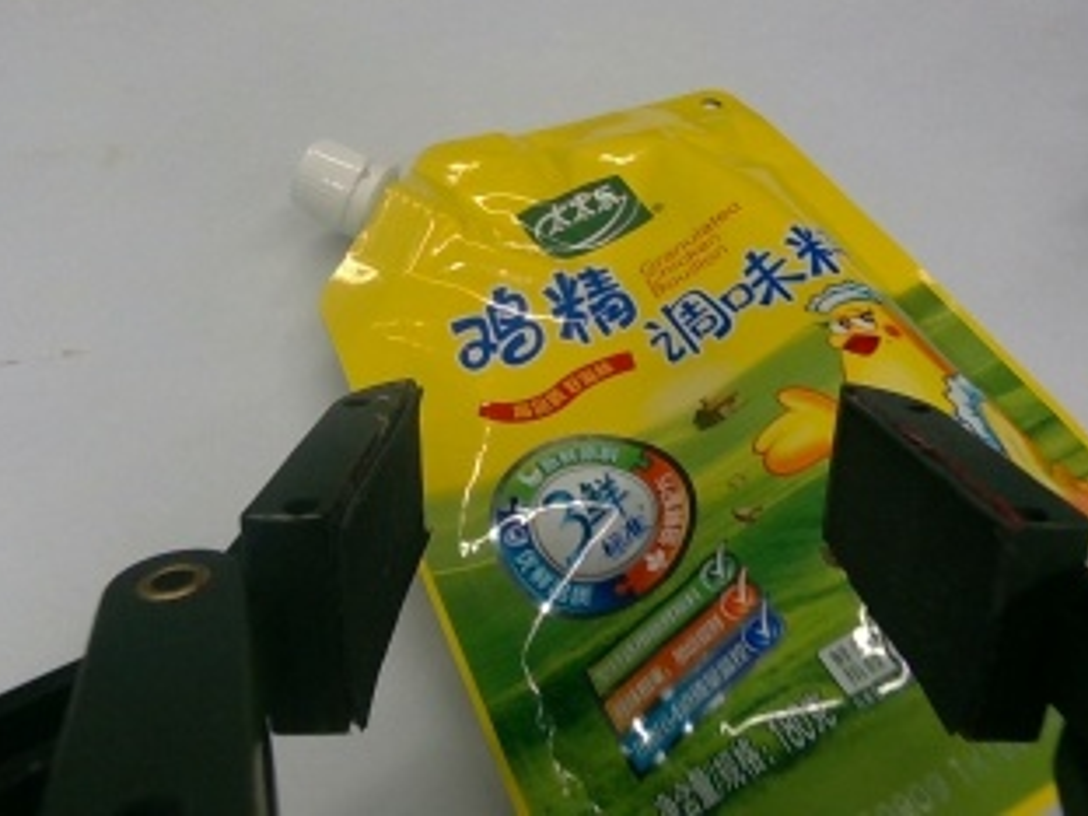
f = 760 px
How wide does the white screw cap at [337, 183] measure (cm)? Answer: 2 cm.
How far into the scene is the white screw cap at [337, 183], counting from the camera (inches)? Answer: 8 in.
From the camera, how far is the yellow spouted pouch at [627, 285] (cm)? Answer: 19 cm.
